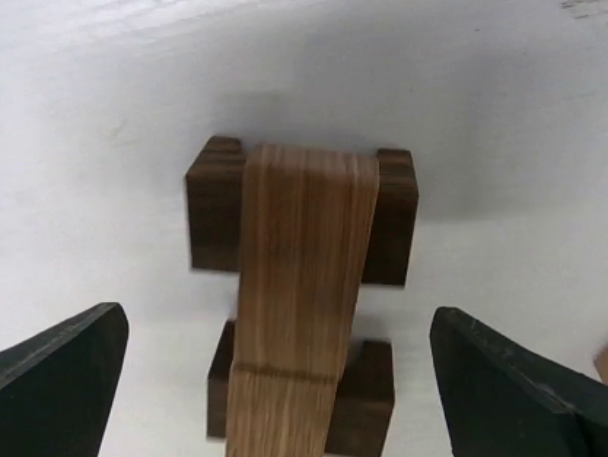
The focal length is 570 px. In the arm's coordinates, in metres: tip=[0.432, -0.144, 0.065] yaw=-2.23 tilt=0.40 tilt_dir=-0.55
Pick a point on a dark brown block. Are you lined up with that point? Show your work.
Dark brown block: at (365, 403)
Where the gripper would land: (277, 317)
Error right in the picture ~ 0.026 m
Error up in the picture ~ -0.040 m
Picture right, in the arm's axes = (cos(yaw), sin(yaw)) = (cos(-2.23), sin(-2.23)) = (-0.612, -0.790)
Picture up, in the arm's axes = (-sin(yaw), cos(yaw)) = (0.790, -0.612)
Move = error right * picture right + error up * picture up = 0.026 * (-0.612, -0.790) + (-0.040) * (0.790, -0.612) = (-0.048, 0.004) m
New position = tip + move = (0.432, -0.144) + (-0.048, 0.004) = (0.384, -0.140) m
Length of the move = sqrt((-0.048)**2 + 0.004**2) = 0.048 m
Lined up (within 0.02 m)? 0.048 >= 0.02, so no
